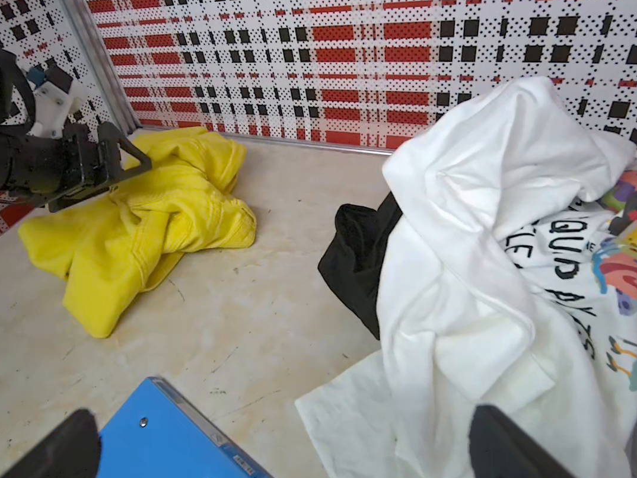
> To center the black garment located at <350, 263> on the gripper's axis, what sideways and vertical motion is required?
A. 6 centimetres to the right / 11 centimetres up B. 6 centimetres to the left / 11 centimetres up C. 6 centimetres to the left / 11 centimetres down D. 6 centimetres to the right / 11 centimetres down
D.
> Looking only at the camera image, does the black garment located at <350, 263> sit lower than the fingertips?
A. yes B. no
B.
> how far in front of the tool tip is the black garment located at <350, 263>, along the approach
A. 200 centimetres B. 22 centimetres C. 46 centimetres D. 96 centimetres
B.
